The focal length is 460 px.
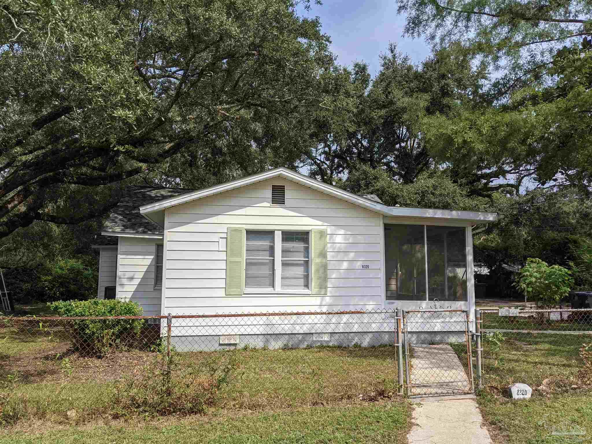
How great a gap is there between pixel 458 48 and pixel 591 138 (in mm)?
3570

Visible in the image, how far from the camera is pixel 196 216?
9.80m

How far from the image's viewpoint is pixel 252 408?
18.4 ft

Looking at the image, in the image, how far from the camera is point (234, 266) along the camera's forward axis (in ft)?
31.9

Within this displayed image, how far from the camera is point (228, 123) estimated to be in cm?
1614

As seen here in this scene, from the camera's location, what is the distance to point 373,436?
15.7 feet

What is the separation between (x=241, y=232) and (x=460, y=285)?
17.4 feet

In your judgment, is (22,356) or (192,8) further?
(192,8)

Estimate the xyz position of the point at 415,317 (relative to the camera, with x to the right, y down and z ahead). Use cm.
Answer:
(280, 224, 1069)

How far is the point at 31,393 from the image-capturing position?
628cm

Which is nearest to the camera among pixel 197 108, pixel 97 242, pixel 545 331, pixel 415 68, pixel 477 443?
pixel 477 443

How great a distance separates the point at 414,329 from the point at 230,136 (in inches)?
389

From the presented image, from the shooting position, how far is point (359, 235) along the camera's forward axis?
10406 millimetres

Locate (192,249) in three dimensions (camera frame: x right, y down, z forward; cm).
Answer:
(-219, 59, 968)

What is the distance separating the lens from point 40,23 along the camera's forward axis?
7.47 metres

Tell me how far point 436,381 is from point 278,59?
923 centimetres

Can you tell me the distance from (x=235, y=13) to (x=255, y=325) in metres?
7.89

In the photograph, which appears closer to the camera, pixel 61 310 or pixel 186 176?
pixel 61 310

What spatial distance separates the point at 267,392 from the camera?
6.18 meters

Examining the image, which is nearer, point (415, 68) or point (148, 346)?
point (148, 346)

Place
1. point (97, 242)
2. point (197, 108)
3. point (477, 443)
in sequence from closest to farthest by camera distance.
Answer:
point (477, 443) < point (197, 108) < point (97, 242)

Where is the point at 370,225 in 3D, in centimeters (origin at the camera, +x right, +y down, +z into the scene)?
(171, 8, 1048)

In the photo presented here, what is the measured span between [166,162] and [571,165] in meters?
14.8
